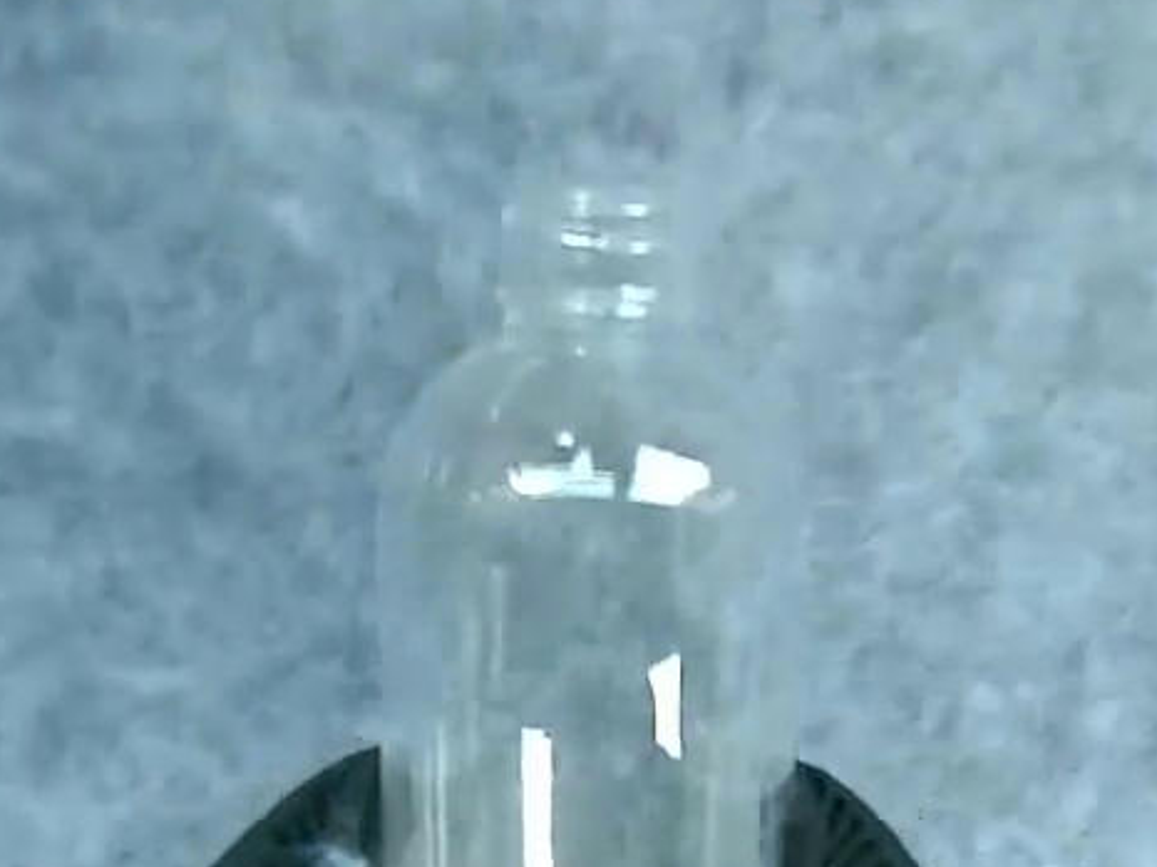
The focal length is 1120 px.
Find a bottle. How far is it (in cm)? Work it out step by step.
Position in the image: (587, 520)
Edge pixels: (386, 676), (793, 676)
Size in pixels = 793 - 386 = 407 px
True size: about 4.6 cm
Depth = focal length * true size / size in pixels = 1120 * 4.6 / 407 = 12.7 cm
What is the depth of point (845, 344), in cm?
12.2
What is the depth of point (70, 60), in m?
0.109
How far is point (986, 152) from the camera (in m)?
0.118
